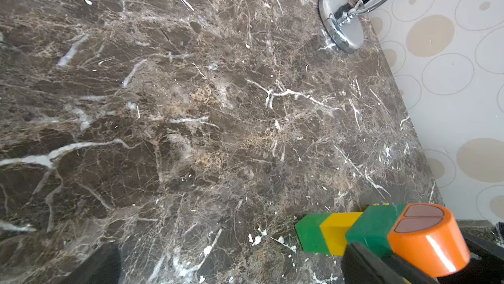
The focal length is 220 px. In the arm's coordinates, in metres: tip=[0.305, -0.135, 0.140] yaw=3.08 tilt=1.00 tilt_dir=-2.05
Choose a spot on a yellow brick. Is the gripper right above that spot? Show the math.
Yellow brick: pixel (334, 228)
Going straight down, the gripper lands at: (152, 244)
Offset right in the image ≈ 0.176 m
Offset up in the image ≈ 0.012 m
Image right, in the arm's axes = (cos(yaw), sin(yaw)) = (cos(3.08), sin(3.08)) = (-0.998, 0.062)
Image up, in the arm's axes = (-sin(yaw), cos(yaw)) = (-0.062, -0.998)
Move = offset right × image right + offset up × image up = 0.176 × (-0.998, 0.062) + 0.012 × (-0.062, -0.998) = (-0.176, -0.001) m
New position = tip + move = (0.305, -0.135) + (-0.176, -0.001) = (0.129, -0.136) m
Length of the move = √((-0.176)² + (-0.001)²) = 0.176 m
Lined up (within 0.02 m)? 0.176 ≥ 0.02, so no
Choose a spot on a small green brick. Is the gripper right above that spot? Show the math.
Small green brick: pixel (307, 228)
Going straight down, the gripper lands at: (152, 244)
Offset right in the image ≈ 0.178 m
Offset up in the image ≈ 0.012 m
Image right, in the arm's axes = (cos(yaw), sin(yaw)) = (cos(3.08), sin(3.08)) = (-0.998, 0.062)
Image up, in the arm's axes = (-sin(yaw), cos(yaw)) = (-0.062, -0.998)
Move = offset right × image right + offset up × image up = 0.178 × (-0.998, 0.062) + 0.012 × (-0.062, -0.998) = (-0.178, -0.001) m
New position = tip + move = (0.305, -0.135) + (-0.178, -0.001) = (0.127, -0.136) m
Length of the move = √((-0.178)² + (-0.001)²) = 0.178 m
Lined up (within 0.02 m)? 0.178 ≥ 0.02, so no
